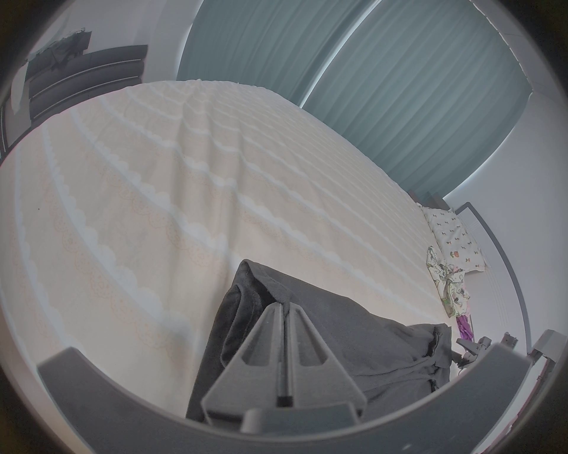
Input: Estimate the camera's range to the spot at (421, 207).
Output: About 42.9 in from the camera.
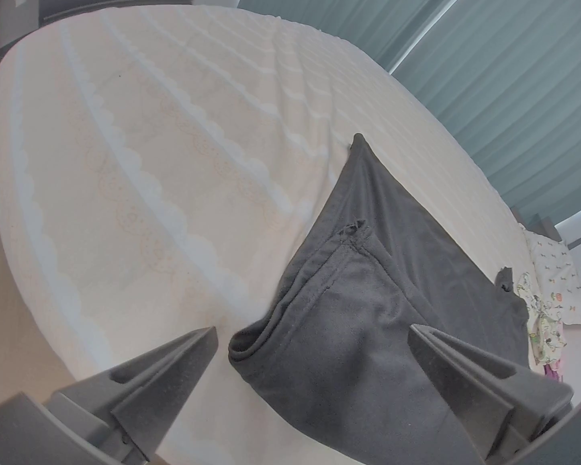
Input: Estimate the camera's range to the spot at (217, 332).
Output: About 4.2 in from the camera.
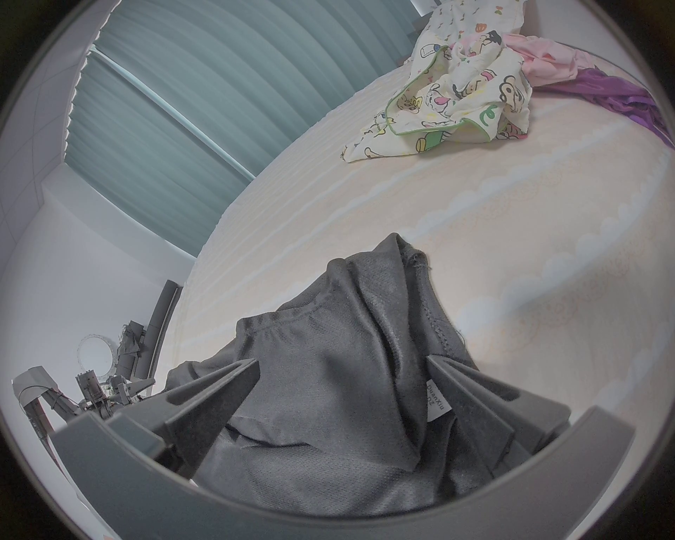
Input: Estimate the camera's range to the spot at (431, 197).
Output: About 5.5 in from the camera.
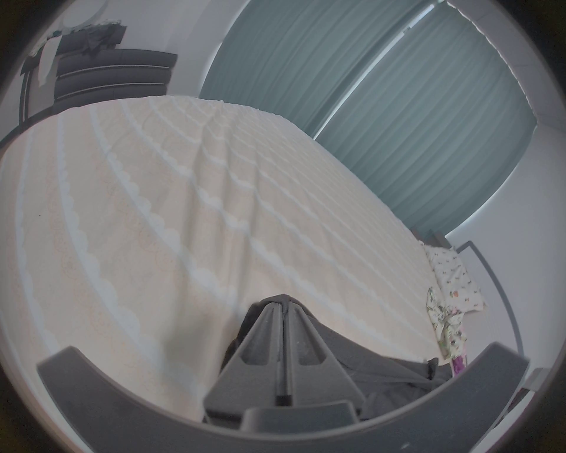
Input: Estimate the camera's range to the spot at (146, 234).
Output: About 4.7 in from the camera.
